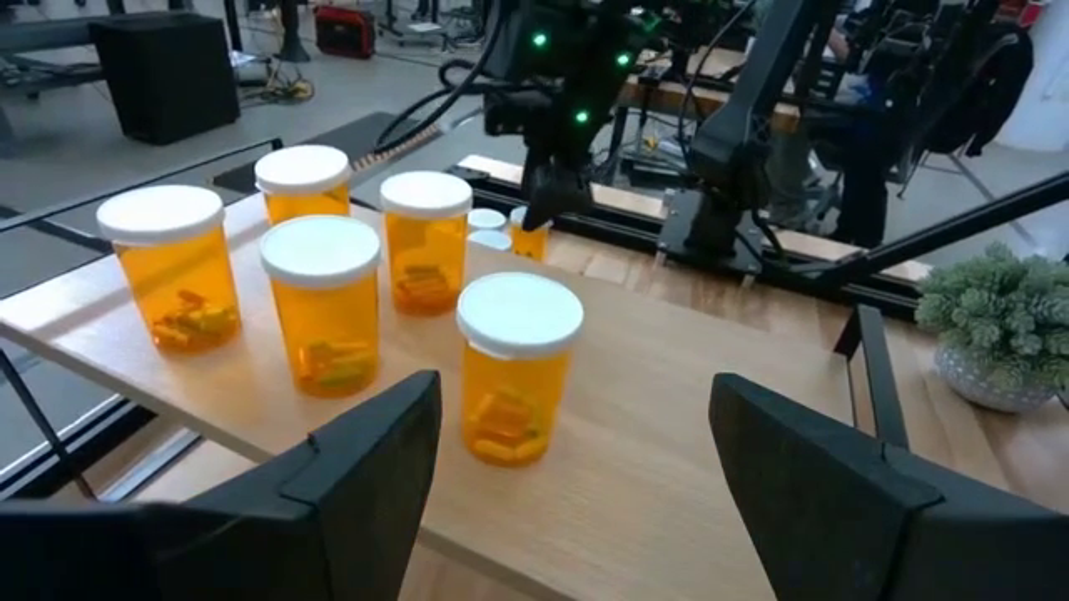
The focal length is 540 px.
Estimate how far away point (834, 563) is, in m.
0.070
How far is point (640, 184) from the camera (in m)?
2.623
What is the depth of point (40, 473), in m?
0.330
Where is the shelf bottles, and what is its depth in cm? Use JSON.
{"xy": [520, 361], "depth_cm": 18.1}
